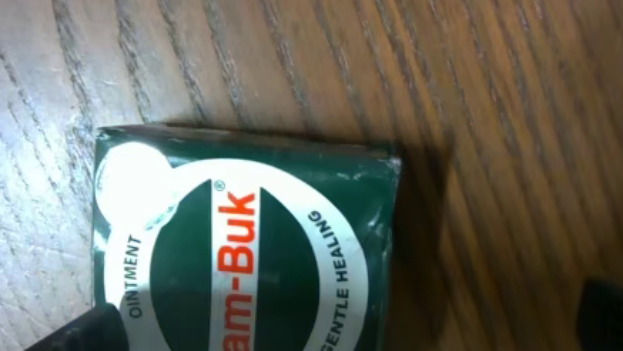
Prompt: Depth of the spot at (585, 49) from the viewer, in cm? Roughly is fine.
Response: 11 cm

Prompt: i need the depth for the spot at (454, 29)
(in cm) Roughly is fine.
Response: 11 cm

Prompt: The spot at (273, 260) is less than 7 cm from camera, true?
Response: no

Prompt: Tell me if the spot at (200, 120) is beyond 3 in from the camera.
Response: yes

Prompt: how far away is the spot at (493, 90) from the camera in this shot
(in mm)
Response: 111 mm

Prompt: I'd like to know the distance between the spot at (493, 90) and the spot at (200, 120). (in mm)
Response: 74 mm

